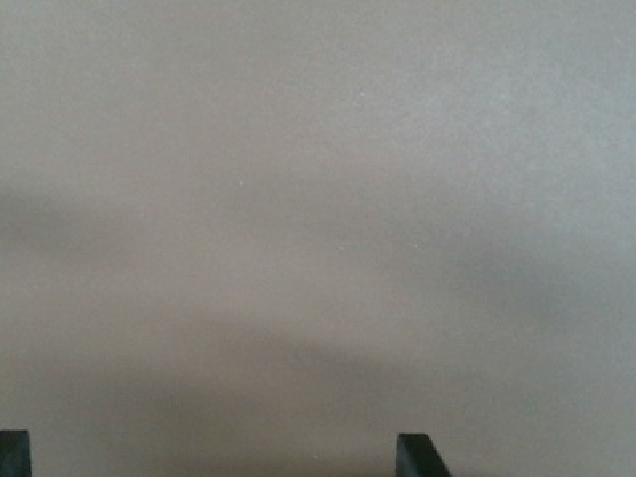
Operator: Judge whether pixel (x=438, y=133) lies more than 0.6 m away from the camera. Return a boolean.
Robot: false
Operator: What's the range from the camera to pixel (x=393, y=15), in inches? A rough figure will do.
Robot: 12 in
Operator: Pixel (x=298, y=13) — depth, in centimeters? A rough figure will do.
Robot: 30 cm
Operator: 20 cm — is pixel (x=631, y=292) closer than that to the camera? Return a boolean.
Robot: false
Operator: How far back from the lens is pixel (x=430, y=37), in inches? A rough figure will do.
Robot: 12 in
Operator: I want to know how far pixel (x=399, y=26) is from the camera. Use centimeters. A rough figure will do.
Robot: 31 cm
